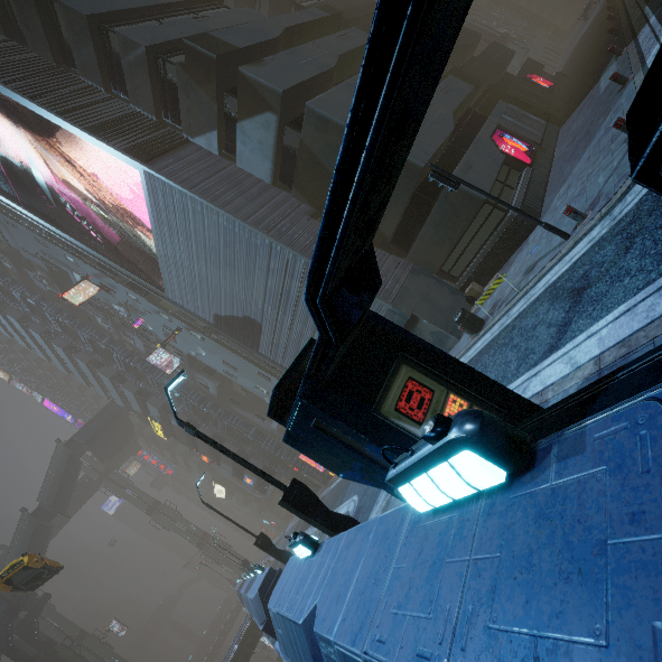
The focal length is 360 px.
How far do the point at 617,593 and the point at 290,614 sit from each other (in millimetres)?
6038

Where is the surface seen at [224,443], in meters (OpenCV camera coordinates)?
(-10.59, 11.22, 36.10)

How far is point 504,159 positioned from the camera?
50.2 feet

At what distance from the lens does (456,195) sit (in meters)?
13.0

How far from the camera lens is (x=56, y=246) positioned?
28.7 m

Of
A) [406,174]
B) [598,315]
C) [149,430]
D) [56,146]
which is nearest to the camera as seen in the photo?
[598,315]

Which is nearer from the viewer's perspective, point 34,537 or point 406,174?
point 406,174

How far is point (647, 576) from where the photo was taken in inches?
41.2

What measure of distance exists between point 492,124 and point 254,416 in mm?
30034

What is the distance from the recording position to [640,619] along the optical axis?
39.6 inches

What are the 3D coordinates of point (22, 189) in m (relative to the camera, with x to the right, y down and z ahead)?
(-20.69, -9.48, 24.86)

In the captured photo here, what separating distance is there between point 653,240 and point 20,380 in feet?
290

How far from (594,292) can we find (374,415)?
5085 millimetres

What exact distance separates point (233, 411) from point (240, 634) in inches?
763

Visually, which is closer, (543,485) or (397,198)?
(543,485)

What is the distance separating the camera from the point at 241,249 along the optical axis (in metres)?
16.0

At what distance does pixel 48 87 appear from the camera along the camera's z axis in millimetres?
16844

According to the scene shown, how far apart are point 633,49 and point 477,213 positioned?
8.44 meters

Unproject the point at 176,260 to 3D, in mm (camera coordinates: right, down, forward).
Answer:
(-8089, -3696, 19120)

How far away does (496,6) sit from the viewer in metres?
58.7

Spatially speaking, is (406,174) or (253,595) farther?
(253,595)

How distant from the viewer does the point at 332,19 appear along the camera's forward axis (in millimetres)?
20499

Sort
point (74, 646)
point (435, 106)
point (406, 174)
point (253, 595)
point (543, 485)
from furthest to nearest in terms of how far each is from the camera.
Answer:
point (74, 646) > point (435, 106) > point (253, 595) > point (406, 174) > point (543, 485)
